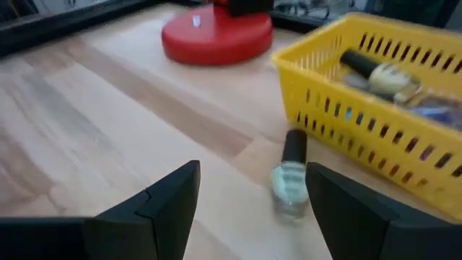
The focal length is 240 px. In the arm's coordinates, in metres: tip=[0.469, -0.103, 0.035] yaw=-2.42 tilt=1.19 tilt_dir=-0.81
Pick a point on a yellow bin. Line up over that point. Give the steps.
Yellow bin: pixel (404, 144)
Going straight down, the gripper lands at: (256, 221)
Gap right in the image ~ 0.079 m
Gap up in the image ~ 0.017 m
Image right, in the arm's axes = (cos(yaw), sin(yaw)) = (cos(-2.42), sin(-2.42)) = (-0.751, -0.661)
Image up, in the arm's axes = (-sin(yaw), cos(yaw)) = (0.661, -0.751)
Move = gap right * image right + gap up * image up = 0.079 * (-0.751, -0.661) + 0.017 * (0.661, -0.751) = (-0.048, -0.065) m
New position = tip + move = (0.469, -0.103) + (-0.048, -0.065) = (0.421, -0.168) m
Distance to move = sqrt((-0.048)**2 + (-0.065)**2) = 0.081 m
Lined up already (within 0.02 m)? 0.081 >= 0.02, so no
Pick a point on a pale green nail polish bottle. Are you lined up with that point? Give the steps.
Pale green nail polish bottle: pixel (290, 179)
Going straight down, the gripper lands at: (256, 221)
Gap right in the image ~ 0.022 m
Gap up in the image ~ 0.017 m
Image right, in the arm's axes = (cos(yaw), sin(yaw)) = (cos(-2.42), sin(-2.42)) = (-0.751, -0.661)
Image up, in the arm's axes = (-sin(yaw), cos(yaw)) = (0.661, -0.751)
Move = gap right * image right + gap up * image up = 0.022 * (-0.751, -0.661) + 0.017 * (0.661, -0.751) = (-0.005, -0.027) m
New position = tip + move = (0.469, -0.103) + (-0.005, -0.027) = (0.464, -0.130) m
Distance to move = sqrt((-0.005)**2 + (-0.027)**2) = 0.027 m
Lined up (within 0.02 m)? 0.027 >= 0.02, so no
